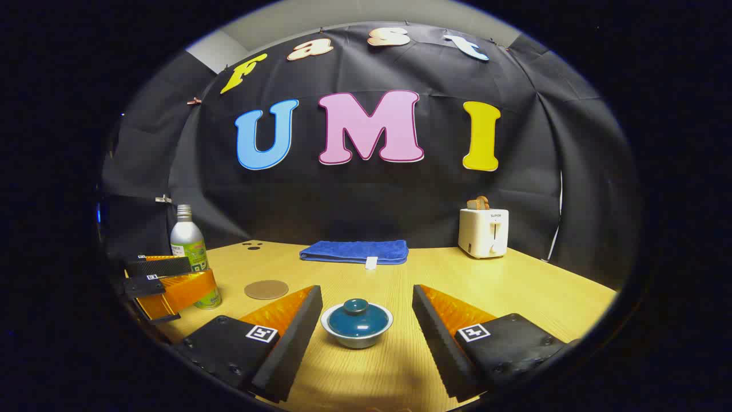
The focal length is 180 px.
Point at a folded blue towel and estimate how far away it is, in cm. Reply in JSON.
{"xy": [355, 252], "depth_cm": 62.0}
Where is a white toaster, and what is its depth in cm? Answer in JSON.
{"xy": [483, 232], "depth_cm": 48.4}
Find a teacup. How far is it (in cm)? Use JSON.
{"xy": [357, 331], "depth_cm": 15.2}
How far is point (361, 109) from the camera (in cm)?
60.2
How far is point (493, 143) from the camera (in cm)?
54.7
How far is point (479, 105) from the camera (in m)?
0.508
